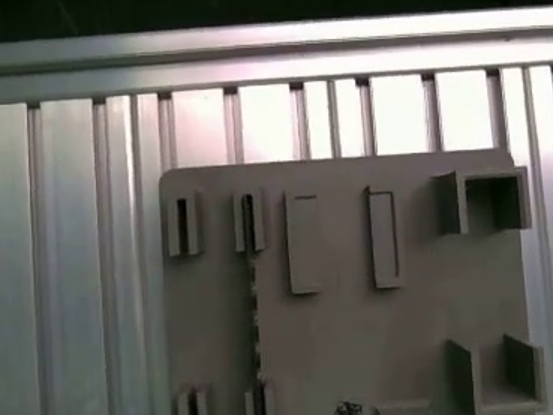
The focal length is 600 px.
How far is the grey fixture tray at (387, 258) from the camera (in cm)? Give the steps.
Physical size ≈ 20.5 cm
Edge pixels: (171, 344), (527, 322)
Apparent size = √((527 - 171)² + (344 - 322)²) = 357 px
Distance = focal length · physical size / apparent size = 600 · 20.5 / 357 = 34.5 cm
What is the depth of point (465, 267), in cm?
34.3
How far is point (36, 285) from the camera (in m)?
0.346
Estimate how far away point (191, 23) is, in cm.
117.0
